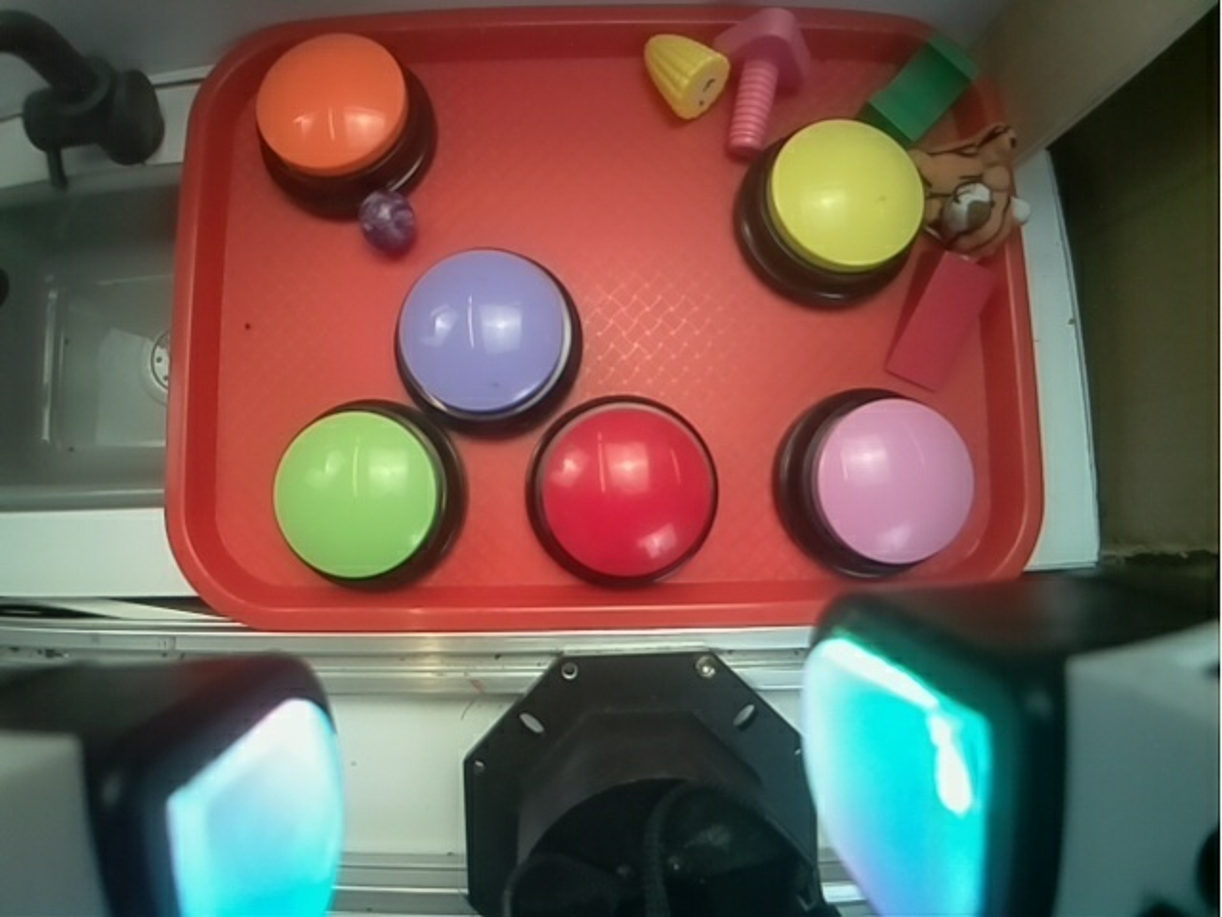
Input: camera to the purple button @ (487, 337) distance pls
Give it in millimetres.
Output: 270 millimetres
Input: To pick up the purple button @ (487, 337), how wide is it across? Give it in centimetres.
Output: 7.6 centimetres
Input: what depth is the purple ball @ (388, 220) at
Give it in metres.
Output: 0.282 metres
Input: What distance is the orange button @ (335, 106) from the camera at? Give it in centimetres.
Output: 27.3 centimetres
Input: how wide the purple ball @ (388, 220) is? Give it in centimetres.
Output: 2.8 centimetres
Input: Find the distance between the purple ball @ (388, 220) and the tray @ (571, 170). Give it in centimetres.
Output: 9.4 centimetres
